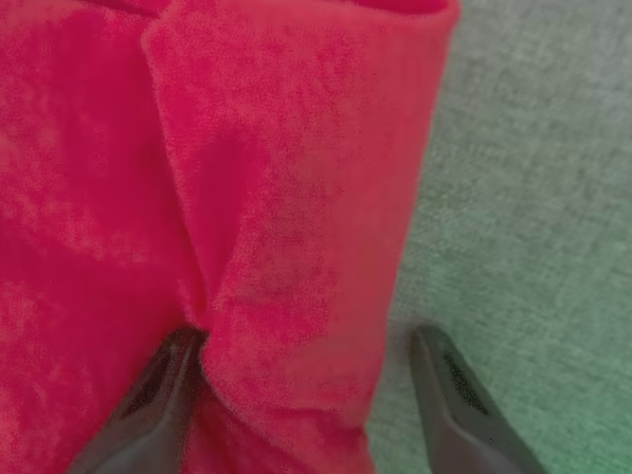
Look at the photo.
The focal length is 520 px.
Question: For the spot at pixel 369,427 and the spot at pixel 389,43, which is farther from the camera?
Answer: It would be the spot at pixel 369,427.

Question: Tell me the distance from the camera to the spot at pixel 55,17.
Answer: Estimated at 94 millimetres.

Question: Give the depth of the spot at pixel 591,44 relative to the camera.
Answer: It's 79 millimetres away.

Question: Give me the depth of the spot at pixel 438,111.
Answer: Maybe 85 millimetres.

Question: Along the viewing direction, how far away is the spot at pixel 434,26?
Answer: 77 millimetres, roughly.

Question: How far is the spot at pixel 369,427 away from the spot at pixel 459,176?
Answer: They're about 49 millimetres apart.

